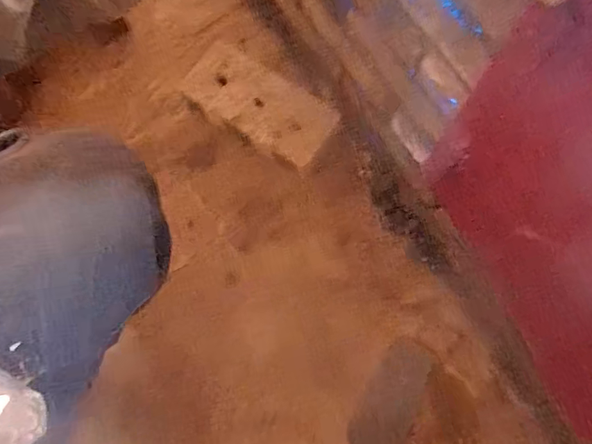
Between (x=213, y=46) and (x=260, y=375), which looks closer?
(x=260, y=375)

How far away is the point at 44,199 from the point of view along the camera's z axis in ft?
1.102

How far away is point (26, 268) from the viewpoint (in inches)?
13.17

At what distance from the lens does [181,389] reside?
65.8 cm

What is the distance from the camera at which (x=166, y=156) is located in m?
0.730

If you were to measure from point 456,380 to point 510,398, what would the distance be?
0.080 metres

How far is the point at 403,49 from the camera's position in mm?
463

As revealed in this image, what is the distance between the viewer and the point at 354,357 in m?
0.637

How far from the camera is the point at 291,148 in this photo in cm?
66.8

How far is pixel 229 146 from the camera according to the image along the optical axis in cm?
71.8

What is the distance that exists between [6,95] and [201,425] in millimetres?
554

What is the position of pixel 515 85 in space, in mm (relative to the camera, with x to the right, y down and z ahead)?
(259, -161, 508)

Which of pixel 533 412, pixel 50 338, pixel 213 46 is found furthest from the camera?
pixel 213 46

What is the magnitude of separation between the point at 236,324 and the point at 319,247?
0.164m

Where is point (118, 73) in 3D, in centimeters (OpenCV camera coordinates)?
(-28.6, -24.2, 76.6)

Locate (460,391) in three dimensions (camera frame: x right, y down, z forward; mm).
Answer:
(231, 237, 620)

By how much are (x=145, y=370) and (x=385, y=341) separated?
1.121ft

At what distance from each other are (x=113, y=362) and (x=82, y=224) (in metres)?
0.407

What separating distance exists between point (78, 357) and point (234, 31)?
1.938ft

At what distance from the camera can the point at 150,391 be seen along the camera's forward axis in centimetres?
66.0

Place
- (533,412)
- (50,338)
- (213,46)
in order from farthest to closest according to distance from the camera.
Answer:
(213,46)
(533,412)
(50,338)

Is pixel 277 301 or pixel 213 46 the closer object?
pixel 277 301

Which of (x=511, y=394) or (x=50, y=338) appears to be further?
(x=511, y=394)
